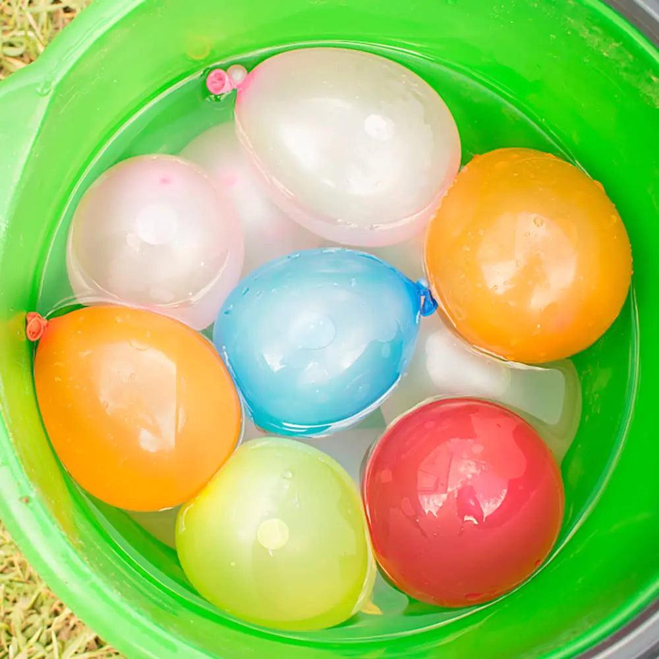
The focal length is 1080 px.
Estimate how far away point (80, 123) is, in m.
0.385
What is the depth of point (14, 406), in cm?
36.1
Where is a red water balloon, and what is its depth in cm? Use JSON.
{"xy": [461, 501], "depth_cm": 37.2}
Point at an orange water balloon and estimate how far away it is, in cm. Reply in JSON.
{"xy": [528, 257], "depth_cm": 37.5}
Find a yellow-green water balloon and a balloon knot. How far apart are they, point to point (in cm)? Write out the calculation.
Yellow-green water balloon: pixel (279, 538), depth ≈ 36.6 cm
Balloon knot: pixel (225, 79), depth ≈ 41.4 cm
Gap in the image plane ≈ 16.8 cm
Depth gap = 41.4 - 36.6 = 4.8 cm
Distance = sqrt(gap in the image plane^2 + depth gap^2) = sqrt(16.8^2 + 4.8^2) = 17.5 cm
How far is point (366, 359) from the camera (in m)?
0.378
